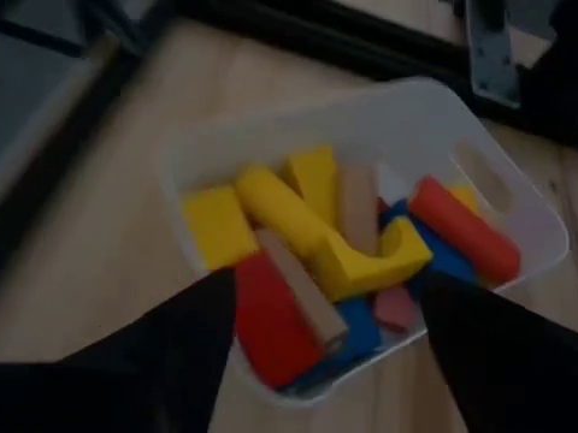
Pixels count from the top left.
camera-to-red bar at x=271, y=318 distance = 178 millimetres
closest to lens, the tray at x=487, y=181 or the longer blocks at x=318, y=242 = the longer blocks
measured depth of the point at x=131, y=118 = 290 millimetres
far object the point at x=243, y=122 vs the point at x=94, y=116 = the point at x=94, y=116
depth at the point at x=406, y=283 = 219 millimetres
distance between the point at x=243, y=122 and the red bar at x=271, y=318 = 102 millimetres
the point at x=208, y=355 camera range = 82 millimetres
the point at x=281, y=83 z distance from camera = 341 millimetres
